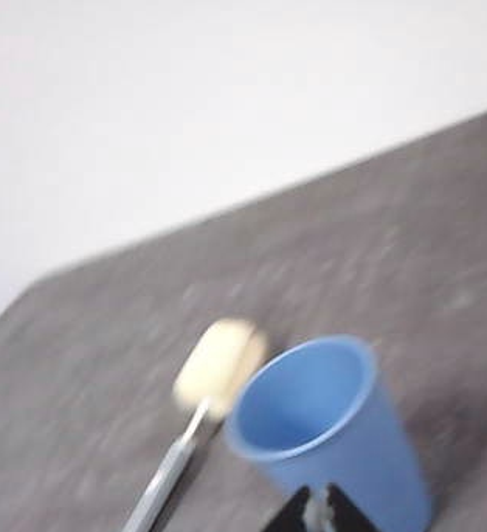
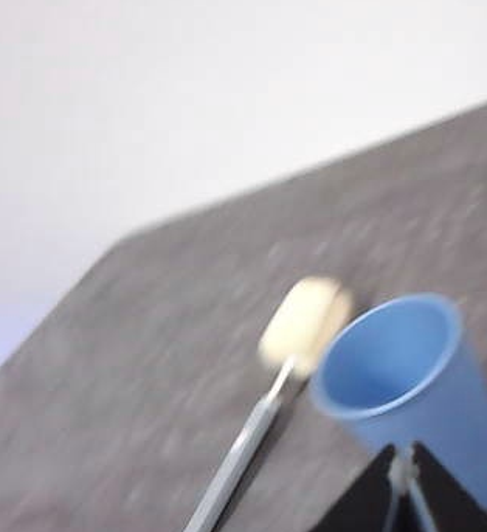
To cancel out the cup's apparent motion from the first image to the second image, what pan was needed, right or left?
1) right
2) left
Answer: 1) right
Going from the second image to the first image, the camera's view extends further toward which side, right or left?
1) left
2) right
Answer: 2) right
